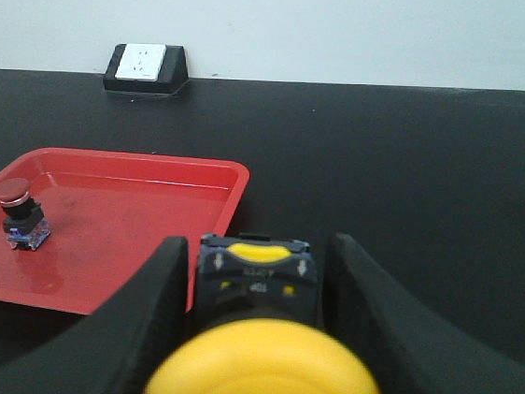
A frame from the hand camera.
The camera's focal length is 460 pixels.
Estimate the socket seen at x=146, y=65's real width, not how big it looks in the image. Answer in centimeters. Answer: 9.0 cm
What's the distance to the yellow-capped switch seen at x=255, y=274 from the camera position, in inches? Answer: 3.7 in
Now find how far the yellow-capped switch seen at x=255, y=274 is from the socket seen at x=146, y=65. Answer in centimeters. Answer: 87.0 cm
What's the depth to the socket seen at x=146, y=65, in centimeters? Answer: 91.4 cm
